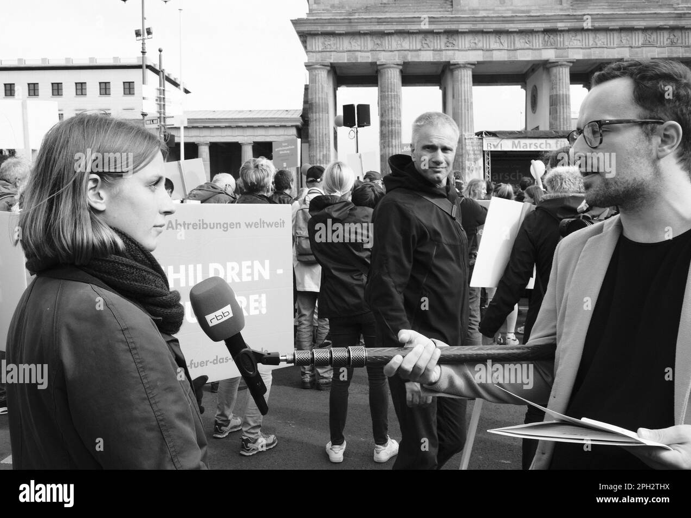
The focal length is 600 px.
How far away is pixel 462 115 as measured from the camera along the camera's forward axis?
39.7m

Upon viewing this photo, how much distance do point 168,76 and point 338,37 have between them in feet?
123

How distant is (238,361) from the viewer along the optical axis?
1490 mm

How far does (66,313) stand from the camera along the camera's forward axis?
1400 mm

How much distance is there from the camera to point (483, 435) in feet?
16.8

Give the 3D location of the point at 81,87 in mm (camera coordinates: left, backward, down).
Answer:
(31981, -72054, -20743)

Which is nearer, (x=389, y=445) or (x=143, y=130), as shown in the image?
(x=143, y=130)

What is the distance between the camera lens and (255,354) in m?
1.48

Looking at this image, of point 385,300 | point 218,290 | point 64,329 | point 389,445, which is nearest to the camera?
point 64,329

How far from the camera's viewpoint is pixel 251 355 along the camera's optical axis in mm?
1483

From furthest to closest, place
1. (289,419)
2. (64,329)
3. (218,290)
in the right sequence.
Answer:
(289,419)
(218,290)
(64,329)

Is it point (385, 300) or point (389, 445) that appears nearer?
point (385, 300)

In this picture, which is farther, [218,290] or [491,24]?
[491,24]

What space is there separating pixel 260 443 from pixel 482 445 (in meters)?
1.80

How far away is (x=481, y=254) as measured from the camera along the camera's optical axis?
469cm

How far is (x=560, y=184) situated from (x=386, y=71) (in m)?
37.1

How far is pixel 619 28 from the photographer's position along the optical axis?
38821 millimetres

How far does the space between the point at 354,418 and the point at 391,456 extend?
963 mm

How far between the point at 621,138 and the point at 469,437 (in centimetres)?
228

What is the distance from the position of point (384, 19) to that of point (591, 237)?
40080 mm

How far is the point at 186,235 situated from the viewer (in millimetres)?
3640

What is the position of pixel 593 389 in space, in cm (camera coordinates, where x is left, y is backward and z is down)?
(-70, -167, 37)

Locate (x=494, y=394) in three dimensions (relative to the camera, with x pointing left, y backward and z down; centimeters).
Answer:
(-48, -192, 43)
